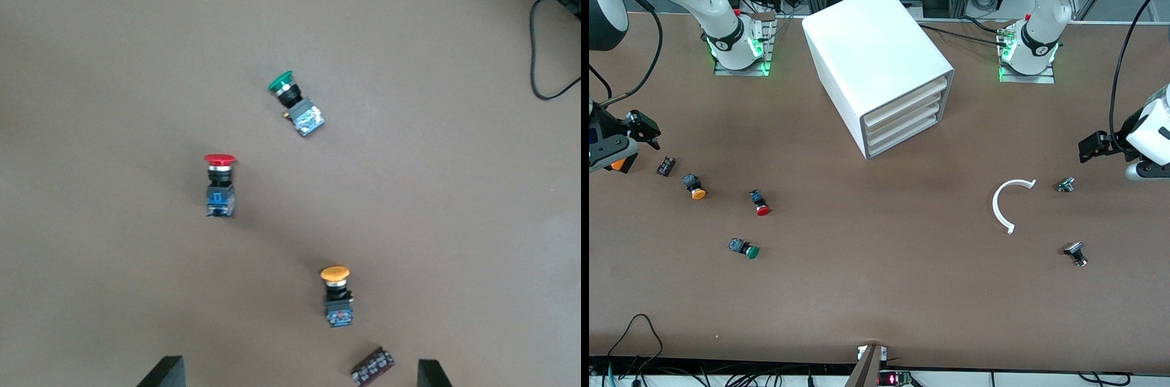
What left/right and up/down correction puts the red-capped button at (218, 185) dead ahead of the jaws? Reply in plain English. Needs 13.1 cm left and 6.9 cm up to point at the red-capped button at (218, 185).
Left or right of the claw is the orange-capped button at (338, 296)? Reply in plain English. Right, judging by the image.
